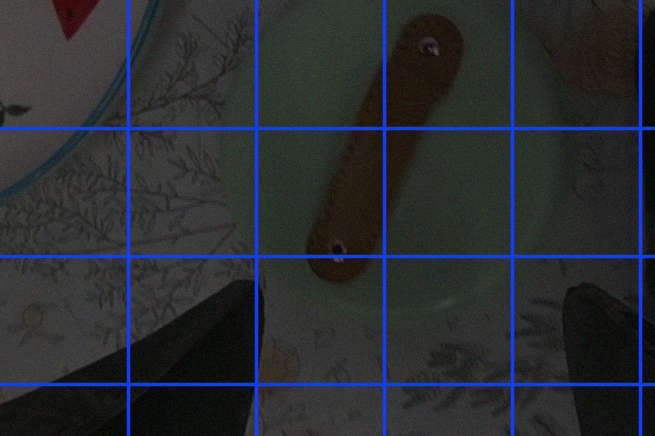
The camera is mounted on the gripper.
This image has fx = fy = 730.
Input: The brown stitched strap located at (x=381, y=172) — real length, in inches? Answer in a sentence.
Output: The estimate for the length of the brown stitched strap located at (x=381, y=172) is 3.2 inches.
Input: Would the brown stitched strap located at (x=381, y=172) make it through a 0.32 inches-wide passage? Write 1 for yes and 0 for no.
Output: 0
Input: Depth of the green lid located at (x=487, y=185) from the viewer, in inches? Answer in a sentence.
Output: The depth of the green lid located at (x=487, y=185) is 8.1 inches.
